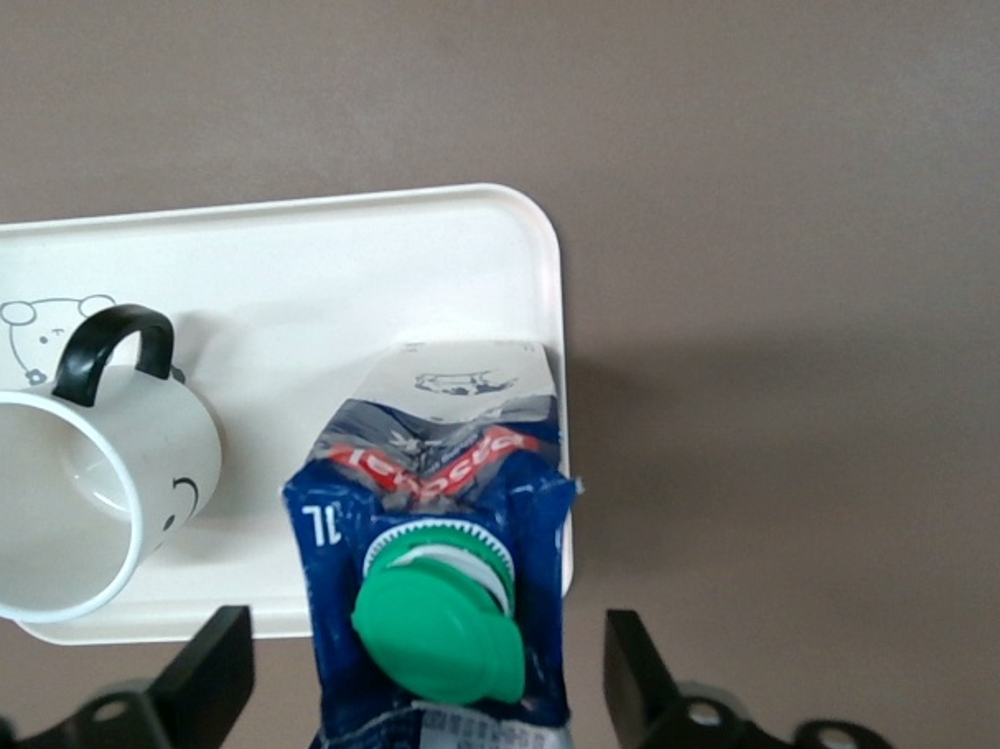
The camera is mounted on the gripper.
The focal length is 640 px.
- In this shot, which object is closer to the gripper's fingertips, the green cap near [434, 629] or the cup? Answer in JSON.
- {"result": "green cap"}
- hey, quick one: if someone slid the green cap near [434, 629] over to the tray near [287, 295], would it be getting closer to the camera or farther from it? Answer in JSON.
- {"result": "farther"}
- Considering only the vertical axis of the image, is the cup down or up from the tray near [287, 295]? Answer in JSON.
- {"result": "down"}
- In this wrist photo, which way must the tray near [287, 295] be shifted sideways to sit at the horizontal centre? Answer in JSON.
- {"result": "right"}
